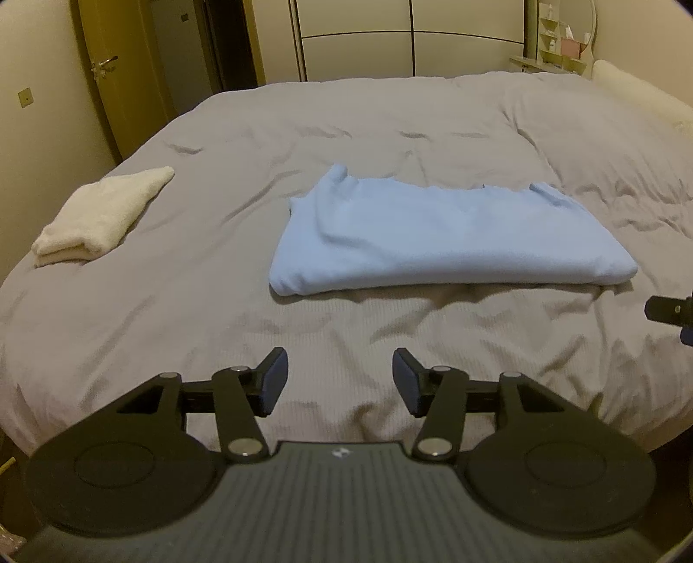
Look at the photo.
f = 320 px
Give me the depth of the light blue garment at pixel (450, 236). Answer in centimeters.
34.9

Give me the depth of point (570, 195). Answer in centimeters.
48.5

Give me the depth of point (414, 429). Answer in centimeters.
23.8

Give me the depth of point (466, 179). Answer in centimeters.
52.9

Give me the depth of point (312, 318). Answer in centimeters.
32.4

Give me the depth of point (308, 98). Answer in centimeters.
96.5

